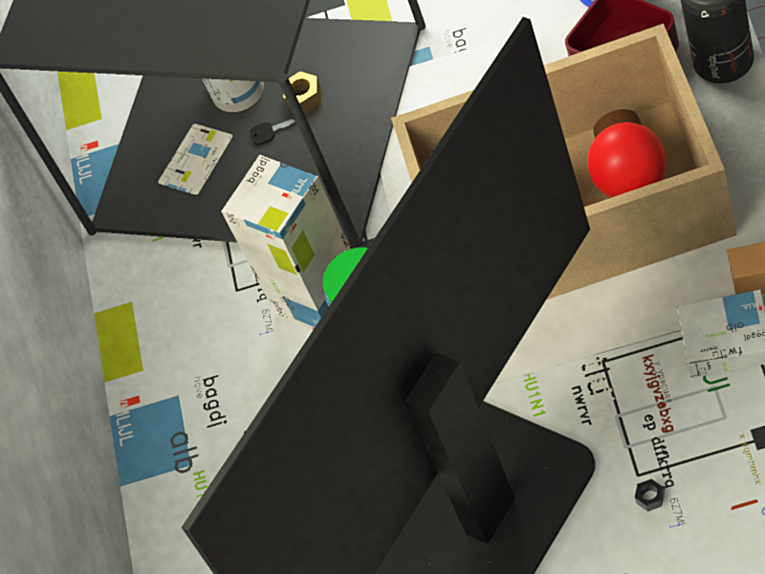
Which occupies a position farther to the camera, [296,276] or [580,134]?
[580,134]

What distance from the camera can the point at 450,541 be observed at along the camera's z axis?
2212mm

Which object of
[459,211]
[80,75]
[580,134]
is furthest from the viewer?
[80,75]

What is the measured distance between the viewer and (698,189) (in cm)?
225.0

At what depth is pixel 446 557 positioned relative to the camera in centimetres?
220.4

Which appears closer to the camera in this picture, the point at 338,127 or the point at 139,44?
the point at 139,44

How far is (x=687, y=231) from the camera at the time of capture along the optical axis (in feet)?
7.556

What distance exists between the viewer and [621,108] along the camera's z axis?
2.425 meters

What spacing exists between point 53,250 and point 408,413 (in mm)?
537

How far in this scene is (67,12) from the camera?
229.0cm

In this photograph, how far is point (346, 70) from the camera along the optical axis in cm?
256.2

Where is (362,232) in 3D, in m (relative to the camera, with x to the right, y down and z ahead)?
(-0.021, -0.058, 2.440)

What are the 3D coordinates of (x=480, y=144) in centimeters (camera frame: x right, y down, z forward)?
(8.5, -12.3, 194.4)

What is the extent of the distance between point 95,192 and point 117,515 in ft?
1.434

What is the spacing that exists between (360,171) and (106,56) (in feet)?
1.178

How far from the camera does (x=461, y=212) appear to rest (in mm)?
1959

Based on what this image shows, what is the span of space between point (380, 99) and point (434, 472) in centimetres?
57.5
